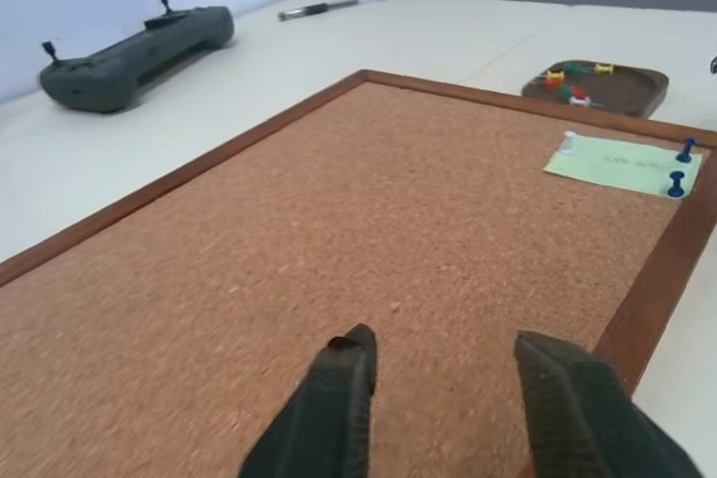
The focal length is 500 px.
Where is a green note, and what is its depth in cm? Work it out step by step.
Position in the image: (629, 165)
Edge pixels: (555, 152), (694, 177)
Apparent span = √((694 − 555)² + (177 − 152)²) = 141 px
Physical span ≈ 7.5 cm
Depth = focal length × physical span ÷ apparent span = 500 × 7.5 ÷ 141 = 26.6 cm
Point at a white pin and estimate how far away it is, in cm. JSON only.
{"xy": [568, 144], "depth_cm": 29.9}
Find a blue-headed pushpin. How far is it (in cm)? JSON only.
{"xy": [683, 157], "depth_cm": 27.1}
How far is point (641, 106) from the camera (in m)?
0.328
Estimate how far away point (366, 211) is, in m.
0.265
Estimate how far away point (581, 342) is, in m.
0.189
